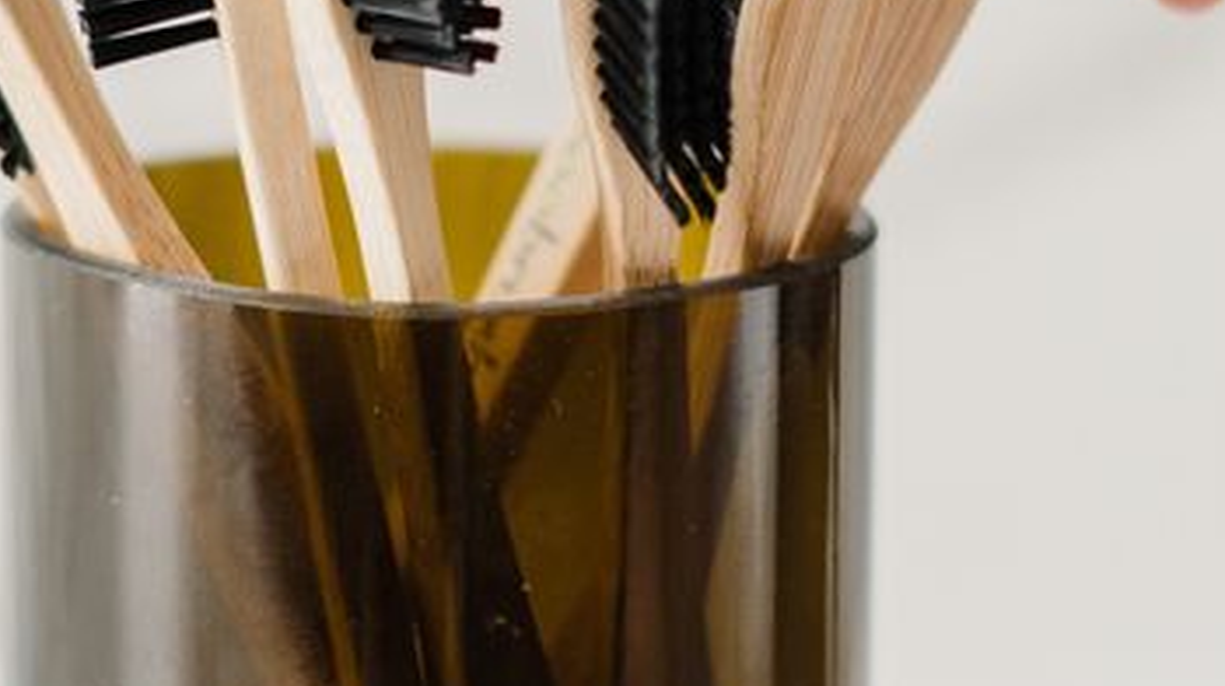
Question: What's the biggest dimension of the cup rim at (435, 313)? Use a full sentence.
Answer: The estimate for the length of the cup rim at (435, 313) is 2.9 inches.

Question: What depth would a depth sensor at the camera report for the cup rim at (435, 313)? Use a full sentence.
Answer: The camera's distance to the cup rim at (435, 313) comes out to 27.1 inches.

